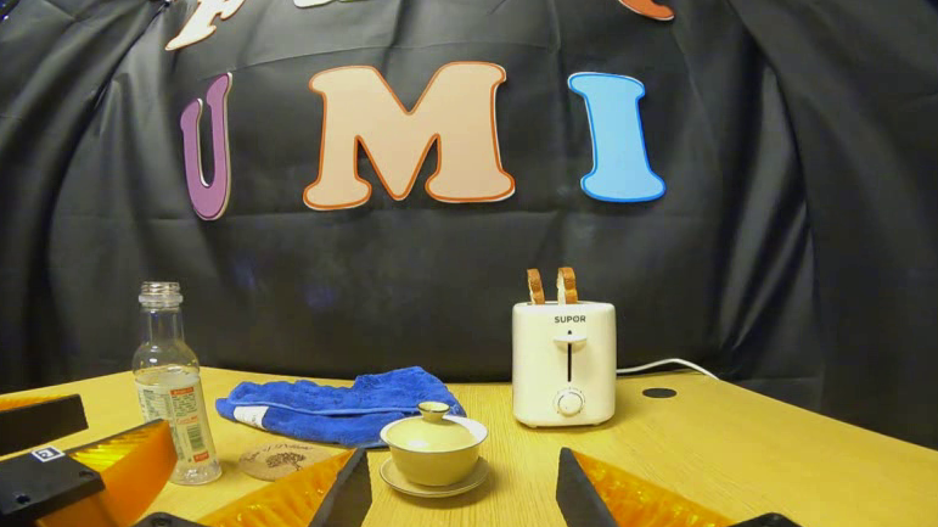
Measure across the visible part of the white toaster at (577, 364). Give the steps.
True size ≈ 12.7 cm
Edges: (512, 364), (614, 364)
Apparent size = 614 − 512 = 102 px
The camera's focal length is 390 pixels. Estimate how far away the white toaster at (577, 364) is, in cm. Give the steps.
Distance = focal length × true size ÷ apparent size = 390 × 12.7 ÷ 102 = 48.6 cm
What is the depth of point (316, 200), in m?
0.658
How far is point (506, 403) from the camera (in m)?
0.582
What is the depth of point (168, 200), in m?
0.659
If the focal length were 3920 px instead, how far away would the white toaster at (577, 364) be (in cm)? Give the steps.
Distance = focal length × true size ÷ apparent size = 3920 × 12.7 ÷ 102 = 488.1 cm
